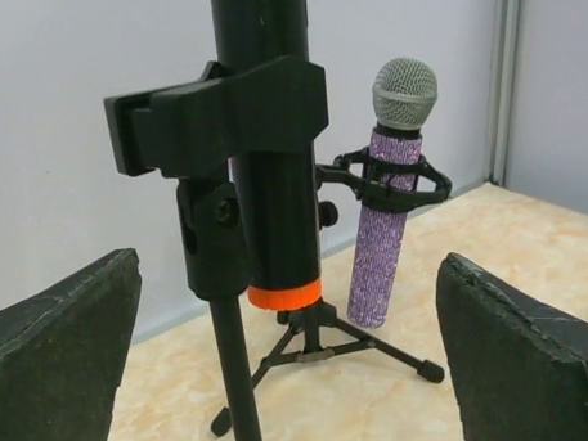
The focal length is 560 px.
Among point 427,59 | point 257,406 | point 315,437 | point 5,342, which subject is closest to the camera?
point 5,342

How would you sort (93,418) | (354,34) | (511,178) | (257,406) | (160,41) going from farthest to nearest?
(511,178), (354,34), (160,41), (257,406), (93,418)

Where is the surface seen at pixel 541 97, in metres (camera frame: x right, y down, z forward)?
(0.358, -0.179, 0.802)

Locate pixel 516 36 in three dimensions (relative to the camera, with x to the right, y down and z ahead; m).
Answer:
(0.321, -0.266, 0.794)

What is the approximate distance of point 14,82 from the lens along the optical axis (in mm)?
448

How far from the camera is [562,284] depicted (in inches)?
23.75

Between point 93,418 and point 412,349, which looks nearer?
point 93,418

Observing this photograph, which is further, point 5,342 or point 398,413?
point 398,413

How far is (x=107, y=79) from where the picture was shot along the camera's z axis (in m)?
0.493

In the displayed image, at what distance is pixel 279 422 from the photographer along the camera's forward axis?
0.460 meters

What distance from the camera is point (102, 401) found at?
0.123m

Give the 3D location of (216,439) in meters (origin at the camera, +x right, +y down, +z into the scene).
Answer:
(-0.062, 0.173, 0.447)

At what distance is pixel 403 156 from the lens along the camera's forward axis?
1.442ft

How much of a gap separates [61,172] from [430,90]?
32.8cm

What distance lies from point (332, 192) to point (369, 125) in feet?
0.322

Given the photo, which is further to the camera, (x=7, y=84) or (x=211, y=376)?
(x=211, y=376)

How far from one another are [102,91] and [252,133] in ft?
1.177

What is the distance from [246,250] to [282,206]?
21 mm

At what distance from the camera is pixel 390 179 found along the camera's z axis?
44.1 cm

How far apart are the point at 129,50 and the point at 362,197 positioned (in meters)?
0.251

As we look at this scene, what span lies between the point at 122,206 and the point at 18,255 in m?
0.104

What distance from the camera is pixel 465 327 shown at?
127 mm

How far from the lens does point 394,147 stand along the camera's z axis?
436 millimetres
